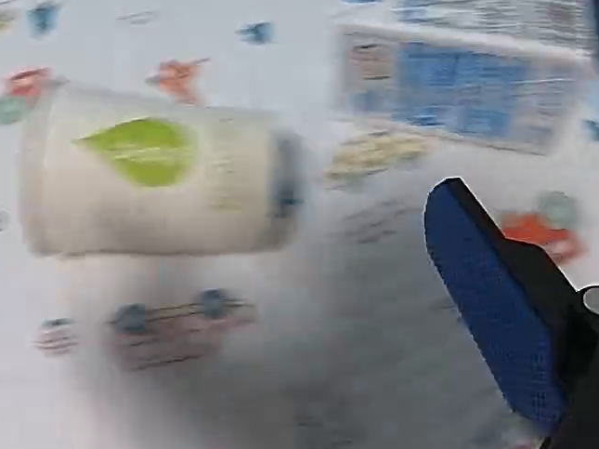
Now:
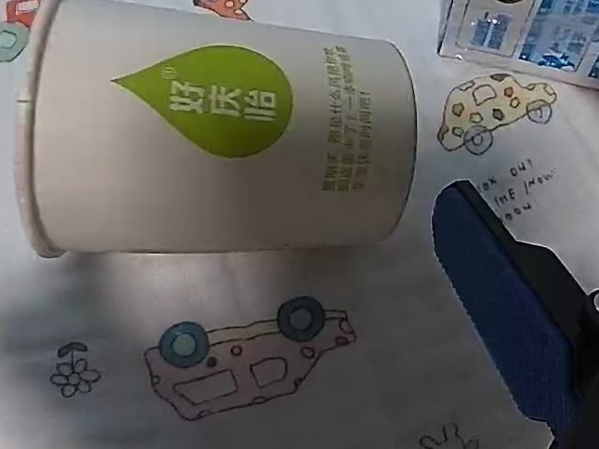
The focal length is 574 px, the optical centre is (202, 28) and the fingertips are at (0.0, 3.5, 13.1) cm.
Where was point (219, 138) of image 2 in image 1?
[144, 177]
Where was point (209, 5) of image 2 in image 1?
[159, 82]
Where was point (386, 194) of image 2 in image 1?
[256, 215]
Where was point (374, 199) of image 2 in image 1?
[248, 218]
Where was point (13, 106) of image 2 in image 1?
[15, 157]
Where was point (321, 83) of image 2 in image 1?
[210, 143]
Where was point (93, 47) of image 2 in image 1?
[72, 118]
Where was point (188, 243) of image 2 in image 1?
[135, 249]
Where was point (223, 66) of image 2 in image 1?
[149, 131]
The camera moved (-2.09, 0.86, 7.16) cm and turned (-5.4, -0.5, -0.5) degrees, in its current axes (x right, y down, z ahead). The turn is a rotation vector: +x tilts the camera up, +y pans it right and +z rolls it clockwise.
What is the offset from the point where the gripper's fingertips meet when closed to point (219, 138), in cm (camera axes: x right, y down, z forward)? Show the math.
Match in image 1: (144, 177)
Lens distortion: small
With the camera's turn undone = (144, 177) rotated by (5.4, 0.5, 0.5) degrees = (149, 120)
Shift in x = 149 - 219 = -70 px
Pixels from centre = 149 - 202 = -53 px
Depth = (focal length * move right - pixels from centre * move ahead) / shift = (574 * (-2.09) - (-53) * 7.16) / (-70) = (-1199.66 - (-379.48)) / (-70) = -820.18 / (-70) = 11.7 cm
Right of the camera = (x - centre x) * depth / focal length = (219 - 202) * 11.7 / 574 = 0.3 cm
Down from the camera = (y - centre y) * depth / focal length = (138 - 28) * 11.7 / 574 = 2.2 cm
Offset = (right, down, depth) - fingertips = (0.3, 2.2, 11.7) - (0.0, 3.5, 13.1) = (0.3, -1.3, -1.4) cm
Between the fingers? maybe
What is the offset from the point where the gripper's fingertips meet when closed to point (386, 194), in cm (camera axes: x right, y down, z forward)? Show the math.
Match in image 1: (256, 215)
Lens distortion: too large to triangulate
Depth ≈ 11.6 cm
Right of the camera ≈ 4.0 cm
Down from the camera ≈ 3.6 cm
Offset = (right, down, depth) - fingertips = (4.0, 3.6, 11.6) - (0.0, 3.5, 13.1) = (4.0, 0.1, -1.5) cm
Between the fingers? maybe
